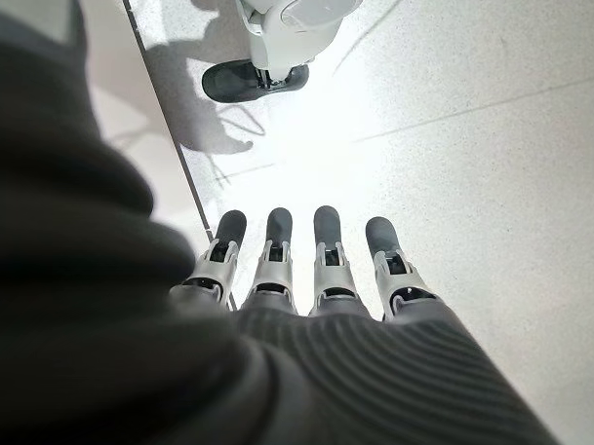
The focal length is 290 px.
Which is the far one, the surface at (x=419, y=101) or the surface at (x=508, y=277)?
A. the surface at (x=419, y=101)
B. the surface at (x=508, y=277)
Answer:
B.
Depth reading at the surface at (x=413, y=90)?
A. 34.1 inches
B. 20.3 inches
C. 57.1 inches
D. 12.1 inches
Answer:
B.
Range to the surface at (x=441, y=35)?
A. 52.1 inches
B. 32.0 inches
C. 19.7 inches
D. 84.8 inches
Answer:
C.
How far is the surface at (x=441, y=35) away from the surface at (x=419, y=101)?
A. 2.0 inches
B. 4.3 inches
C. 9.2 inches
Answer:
B.
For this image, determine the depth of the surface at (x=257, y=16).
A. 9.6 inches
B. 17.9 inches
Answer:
A.
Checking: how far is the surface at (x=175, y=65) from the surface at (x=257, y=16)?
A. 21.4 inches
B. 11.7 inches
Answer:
B.
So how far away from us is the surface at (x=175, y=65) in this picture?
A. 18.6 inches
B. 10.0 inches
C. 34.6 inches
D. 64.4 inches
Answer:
A.
